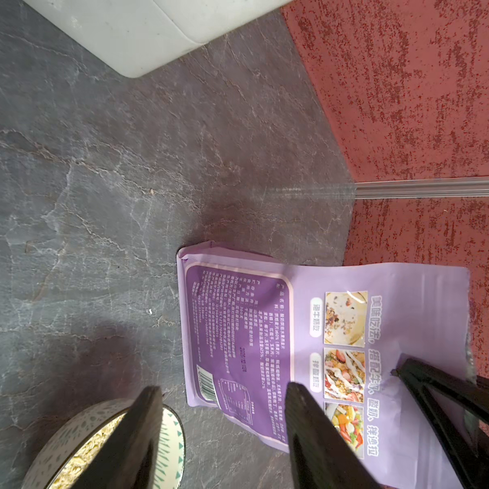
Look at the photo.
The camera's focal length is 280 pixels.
gripper pushed 5 centimeters where it points... still short of the pouch seen at (x=237, y=322)? yes
Am I to the right of the pouch seen at (x=237, y=322), meaning I should slide left? no
left shift needed to align gripper with the bowl seen at (x=72, y=435)? yes
In this camera frame, is the bowl seen at (x=72, y=435) above or below where the gripper is pointing, i.e. should it move up or down? down
Please report the distance between the lens and the bowl seen at (x=72, y=435). 16.1 centimeters
